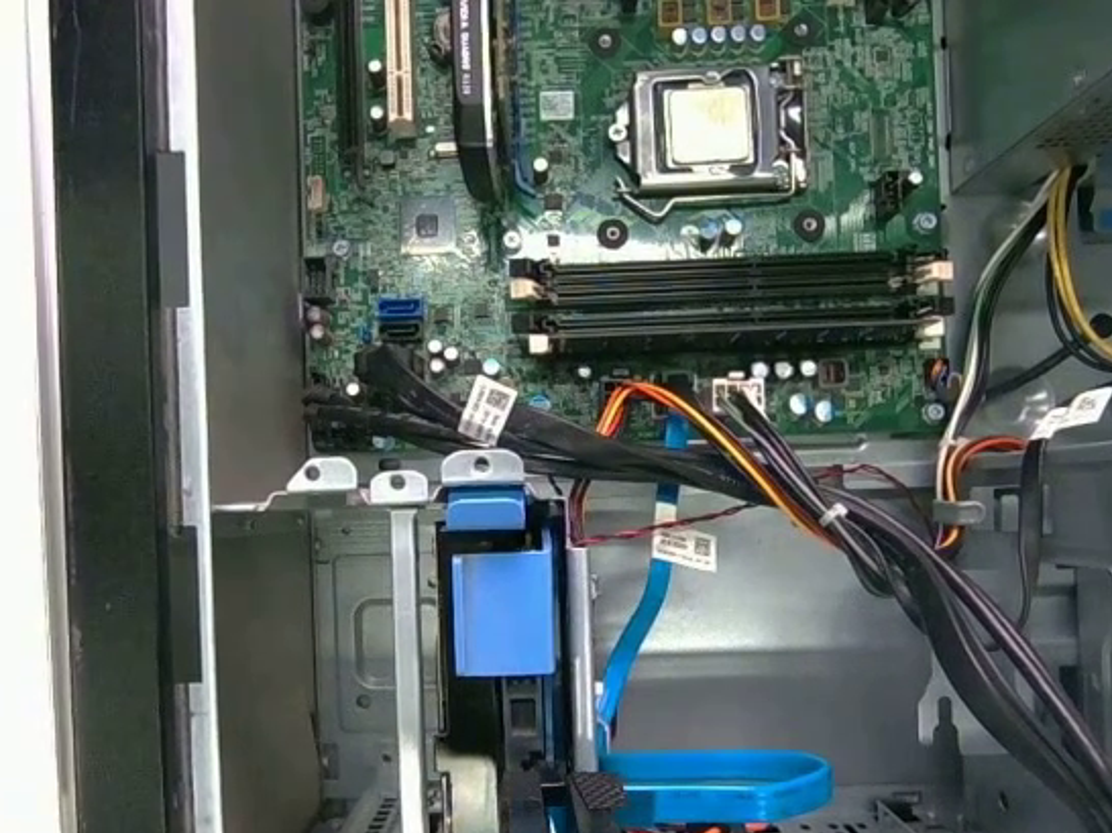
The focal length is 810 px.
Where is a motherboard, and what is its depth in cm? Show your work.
Position in the image: (571, 198)
Edge pixels: (304, 217), (941, 217)
Size in the image = 941 - 304 = 637 px
Actual size ≈ 24.5 cm
Depth = focal length · actual size / size in the image = 810 · 24.5 / 637 = 31.2 cm
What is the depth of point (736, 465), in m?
0.26
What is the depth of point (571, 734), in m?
0.18
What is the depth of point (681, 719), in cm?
32.8
